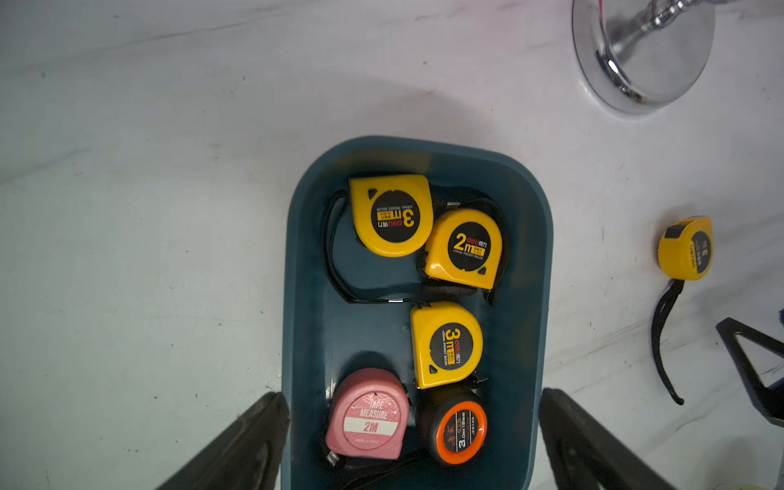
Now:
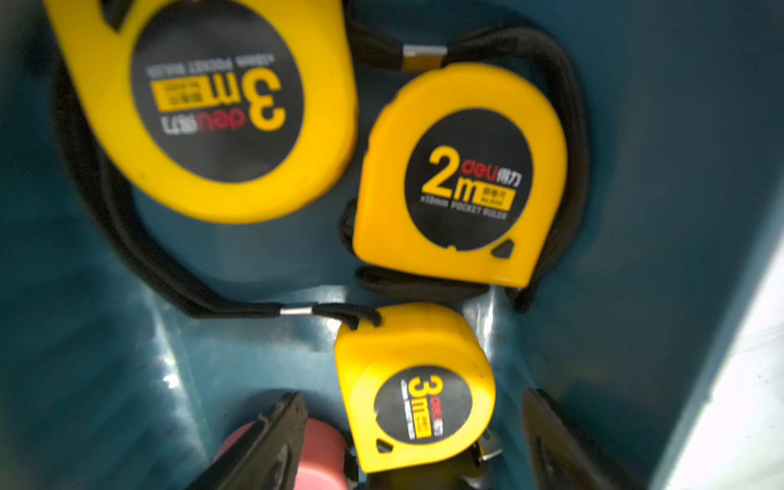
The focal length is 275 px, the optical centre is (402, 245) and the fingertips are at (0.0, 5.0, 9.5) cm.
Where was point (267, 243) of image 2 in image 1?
[381, 272]
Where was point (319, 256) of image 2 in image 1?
[401, 279]
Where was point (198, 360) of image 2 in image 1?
[337, 330]
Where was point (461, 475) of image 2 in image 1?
[468, 388]
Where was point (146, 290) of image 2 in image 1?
[326, 291]
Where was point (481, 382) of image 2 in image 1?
[476, 333]
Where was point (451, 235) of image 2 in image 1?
[463, 265]
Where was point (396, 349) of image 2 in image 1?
[440, 315]
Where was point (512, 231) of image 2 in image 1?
[485, 264]
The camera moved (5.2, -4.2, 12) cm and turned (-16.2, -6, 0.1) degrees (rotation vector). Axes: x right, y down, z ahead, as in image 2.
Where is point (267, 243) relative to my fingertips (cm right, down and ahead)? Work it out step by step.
Match in image 1: (381, 272)
Lens distortion: small
With the camera's turn undone = (381, 272) rotated by (16.2, 6, -0.1) degrees = (410, 194)
Shift in x = 410 - 267 = 143 px
Pixels from centre = 410 - 402 = 8 px
Depth = (focal length * move right - pixels from centre * move ahead) / shift = (275 * 5.2 - 8 * 12) / 143 = (1430 - 96) / 143 = 1334 / 143 = 9.3 cm
Right of the camera = (x - centre x) * depth / focal length = (267 - 402) * 9.3 / 275 = -4.6 cm
Down from the camera = (y - centre y) * depth / focal length = (243 - 245) * 9.3 / 275 = -0.1 cm
From the fingertips = (right, down, depth) - fingertips = (-4.6, -0.1, 9.3) - (0.0, 5.0, 9.5) = (-4.6, -5.1, -0.2) cm
Is that point where the fingertips would close? no
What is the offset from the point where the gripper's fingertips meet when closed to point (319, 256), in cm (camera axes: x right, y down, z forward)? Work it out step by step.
Match in image 1: (401, 279)
Lens distortion: small
With the camera's turn undone = (401, 279) rotated by (16.2, 6, -0.1) degrees = (430, 201)
Shift in x = 430 - 319 = 111 px
Pixels from centre = 430 - 402 = 28 px
Depth = (focal length * move right - pixels from centre * move ahead) / shift = (275 * 5.2 - 28 * 12) / 111 = (1430 - 336) / 111 = 1094 / 111 = 9.9 cm
Right of the camera = (x - centre x) * depth / focal length = (319 - 402) * 9.9 / 275 = -3.0 cm
Down from the camera = (y - centre y) * depth / focal length = (256 - 245) * 9.9 / 275 = 0.4 cm
From the fingertips = (right, down, depth) - fingertips = (-3.0, 0.4, 9.9) - (0.0, 5.0, 9.5) = (-3.0, -4.6, 0.4) cm
Is that point where the fingertips would close? no
